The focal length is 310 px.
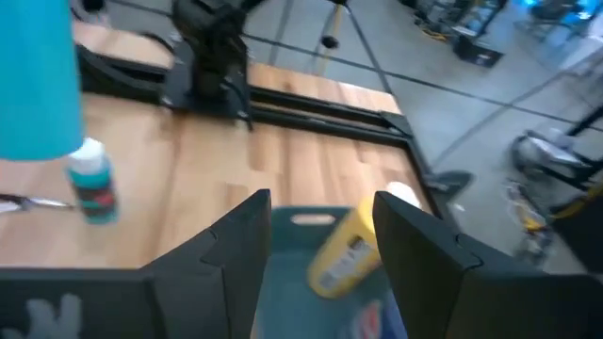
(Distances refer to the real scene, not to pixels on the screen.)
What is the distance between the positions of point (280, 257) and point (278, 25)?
282.0 centimetres

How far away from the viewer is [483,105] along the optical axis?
119.97 inches

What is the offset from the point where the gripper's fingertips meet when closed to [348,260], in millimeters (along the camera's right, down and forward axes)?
(34, 63, 167)

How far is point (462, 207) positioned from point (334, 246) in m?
1.874

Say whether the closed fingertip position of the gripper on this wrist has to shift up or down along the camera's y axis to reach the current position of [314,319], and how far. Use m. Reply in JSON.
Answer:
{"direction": "down", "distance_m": 0.137}

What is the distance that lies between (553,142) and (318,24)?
236.4 centimetres

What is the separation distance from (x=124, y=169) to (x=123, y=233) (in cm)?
8.6

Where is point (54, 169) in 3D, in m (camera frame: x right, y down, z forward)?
(-0.274, -0.001, 0.338)

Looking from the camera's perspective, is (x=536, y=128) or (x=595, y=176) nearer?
(x=595, y=176)

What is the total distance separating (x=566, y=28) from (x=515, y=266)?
267.34 inches

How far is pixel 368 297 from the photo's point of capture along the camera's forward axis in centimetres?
33.8

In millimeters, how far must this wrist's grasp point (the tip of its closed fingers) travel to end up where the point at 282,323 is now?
240

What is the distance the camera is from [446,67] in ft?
11.275

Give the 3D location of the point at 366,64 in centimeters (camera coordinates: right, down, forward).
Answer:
(63.2, -99.2, 283.7)

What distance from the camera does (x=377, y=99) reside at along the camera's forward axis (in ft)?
2.176

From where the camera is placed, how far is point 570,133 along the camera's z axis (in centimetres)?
254.4

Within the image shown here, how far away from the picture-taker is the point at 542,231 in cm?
174.7

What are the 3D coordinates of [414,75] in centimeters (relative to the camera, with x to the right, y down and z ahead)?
(113.0, -93.5, 298.8)

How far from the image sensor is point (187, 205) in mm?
360

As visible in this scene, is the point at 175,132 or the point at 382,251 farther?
the point at 175,132

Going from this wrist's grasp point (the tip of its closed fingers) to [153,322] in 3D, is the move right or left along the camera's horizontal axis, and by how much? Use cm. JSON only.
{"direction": "left", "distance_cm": 2.9}

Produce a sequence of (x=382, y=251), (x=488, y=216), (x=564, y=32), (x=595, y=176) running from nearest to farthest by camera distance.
(x=382, y=251)
(x=488, y=216)
(x=595, y=176)
(x=564, y=32)

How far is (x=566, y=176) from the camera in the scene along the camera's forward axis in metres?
2.296

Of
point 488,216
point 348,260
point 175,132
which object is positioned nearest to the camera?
point 348,260

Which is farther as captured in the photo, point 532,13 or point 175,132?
point 532,13

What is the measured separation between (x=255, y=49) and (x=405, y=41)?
2.041 meters

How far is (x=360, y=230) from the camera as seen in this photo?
0.252 meters
